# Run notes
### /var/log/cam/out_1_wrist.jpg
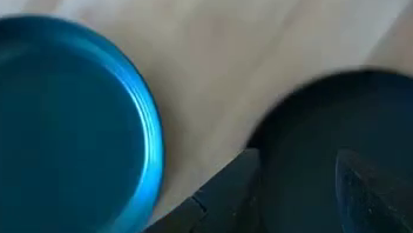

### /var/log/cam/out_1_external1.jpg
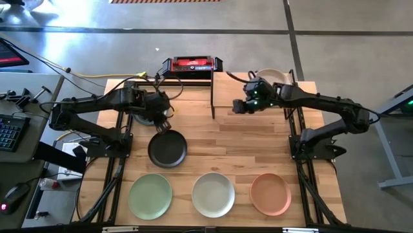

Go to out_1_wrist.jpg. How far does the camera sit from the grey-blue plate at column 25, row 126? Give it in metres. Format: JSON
{"value_m": 0.322}
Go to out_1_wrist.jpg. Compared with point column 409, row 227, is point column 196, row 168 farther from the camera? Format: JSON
{"value": true}
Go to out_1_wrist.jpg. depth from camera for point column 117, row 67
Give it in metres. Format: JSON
{"value_m": 0.295}
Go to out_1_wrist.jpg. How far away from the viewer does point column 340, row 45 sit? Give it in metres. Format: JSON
{"value_m": 0.289}
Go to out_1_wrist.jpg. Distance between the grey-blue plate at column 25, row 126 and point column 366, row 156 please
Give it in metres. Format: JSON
{"value_m": 0.268}
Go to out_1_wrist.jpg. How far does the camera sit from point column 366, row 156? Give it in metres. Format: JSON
{"value_m": 0.283}
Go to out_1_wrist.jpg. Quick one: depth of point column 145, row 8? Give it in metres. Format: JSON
{"value_m": 0.313}
